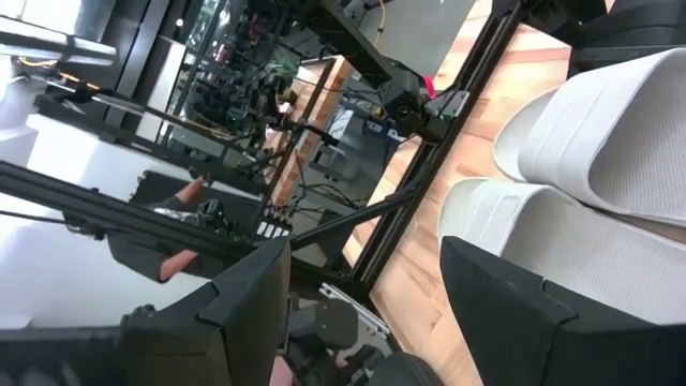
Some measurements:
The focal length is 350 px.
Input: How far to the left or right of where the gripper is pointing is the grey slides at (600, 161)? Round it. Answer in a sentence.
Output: The side-to-side move that centers the gripper on the grey slides at (600, 161) is 6 in right.
